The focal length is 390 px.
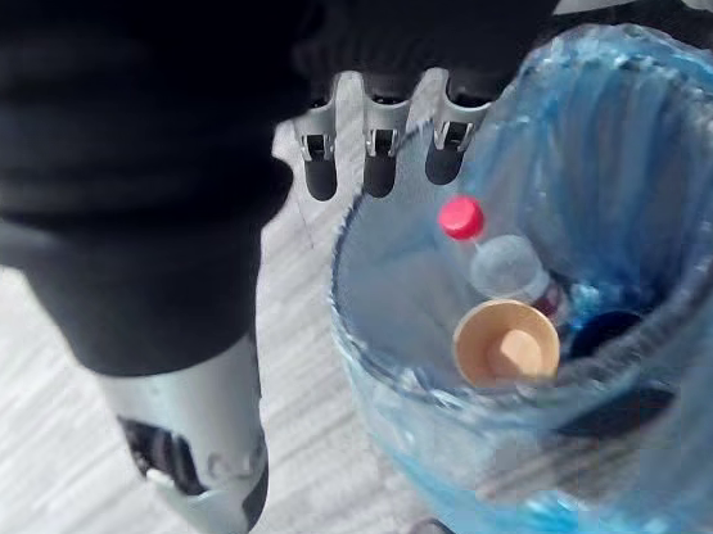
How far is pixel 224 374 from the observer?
0.10m

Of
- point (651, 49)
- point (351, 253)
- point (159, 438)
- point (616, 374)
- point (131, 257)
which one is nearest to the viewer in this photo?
point (131, 257)

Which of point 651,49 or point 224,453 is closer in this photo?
point 224,453

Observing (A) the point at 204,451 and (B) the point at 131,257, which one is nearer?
(B) the point at 131,257

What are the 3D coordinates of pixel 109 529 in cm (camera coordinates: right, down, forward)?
(-49.1, 52.4, 73.4)

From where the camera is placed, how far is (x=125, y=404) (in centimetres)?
10.2

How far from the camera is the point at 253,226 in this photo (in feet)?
0.20

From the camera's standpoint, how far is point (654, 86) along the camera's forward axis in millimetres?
211

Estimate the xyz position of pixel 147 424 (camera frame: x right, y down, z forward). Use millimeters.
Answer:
(-59, 44, 106)

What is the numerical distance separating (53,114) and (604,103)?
0.931 feet

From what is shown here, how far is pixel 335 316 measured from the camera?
0.28 metres

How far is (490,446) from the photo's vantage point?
0.20 meters

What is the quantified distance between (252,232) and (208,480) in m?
0.10

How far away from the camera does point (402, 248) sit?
0.34 m

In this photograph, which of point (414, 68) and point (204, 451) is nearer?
point (414, 68)

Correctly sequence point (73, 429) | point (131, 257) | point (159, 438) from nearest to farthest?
point (131, 257)
point (159, 438)
point (73, 429)

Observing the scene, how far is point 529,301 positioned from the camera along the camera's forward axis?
34.8 cm

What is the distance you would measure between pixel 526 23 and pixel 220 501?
14.8cm

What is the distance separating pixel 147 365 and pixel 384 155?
136 mm

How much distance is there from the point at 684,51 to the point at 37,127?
0.26m

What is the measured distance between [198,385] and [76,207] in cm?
6.4

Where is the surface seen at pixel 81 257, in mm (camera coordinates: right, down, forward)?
(-45, -2, 61)

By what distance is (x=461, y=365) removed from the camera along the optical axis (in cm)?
33.9
